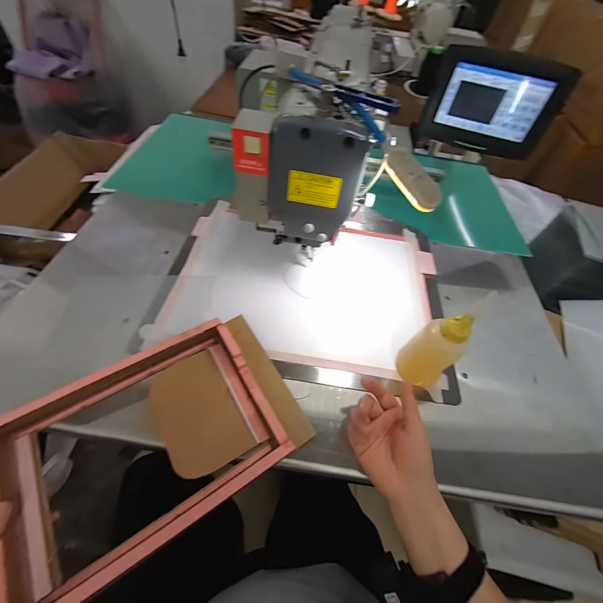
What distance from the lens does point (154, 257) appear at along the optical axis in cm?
51.2

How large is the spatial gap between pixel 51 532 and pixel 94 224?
48.3 cm

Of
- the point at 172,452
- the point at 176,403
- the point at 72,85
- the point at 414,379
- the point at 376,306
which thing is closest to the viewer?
the point at 172,452

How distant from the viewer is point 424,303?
50.2 centimetres

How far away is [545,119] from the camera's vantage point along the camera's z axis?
48.2cm

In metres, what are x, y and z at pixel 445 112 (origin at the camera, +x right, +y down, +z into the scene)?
(0.263, -0.346, 0.521)

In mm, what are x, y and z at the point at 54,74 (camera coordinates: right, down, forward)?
(-797, -732, 917)

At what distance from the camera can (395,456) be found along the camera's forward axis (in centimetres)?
31.4

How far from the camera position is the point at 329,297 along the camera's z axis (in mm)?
500

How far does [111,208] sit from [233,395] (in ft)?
1.56

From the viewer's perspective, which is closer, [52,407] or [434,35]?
[52,407]

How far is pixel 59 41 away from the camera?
1039mm

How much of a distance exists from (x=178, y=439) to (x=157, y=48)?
5.745 feet

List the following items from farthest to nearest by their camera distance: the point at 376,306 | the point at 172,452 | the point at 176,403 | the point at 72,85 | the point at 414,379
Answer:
the point at 72,85
the point at 376,306
the point at 414,379
the point at 176,403
the point at 172,452

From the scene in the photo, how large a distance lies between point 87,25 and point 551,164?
2343 mm

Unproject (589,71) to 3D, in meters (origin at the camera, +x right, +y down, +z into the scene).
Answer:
(1.487, -1.189, 1.471)

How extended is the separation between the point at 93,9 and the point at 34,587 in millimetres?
1536

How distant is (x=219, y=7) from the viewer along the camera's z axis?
1.29 m

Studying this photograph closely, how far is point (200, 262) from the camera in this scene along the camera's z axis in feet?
1.66

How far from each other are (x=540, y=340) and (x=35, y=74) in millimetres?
1543

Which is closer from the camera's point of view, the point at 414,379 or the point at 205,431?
the point at 205,431

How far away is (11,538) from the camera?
0.28 metres

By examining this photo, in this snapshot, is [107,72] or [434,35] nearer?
[107,72]
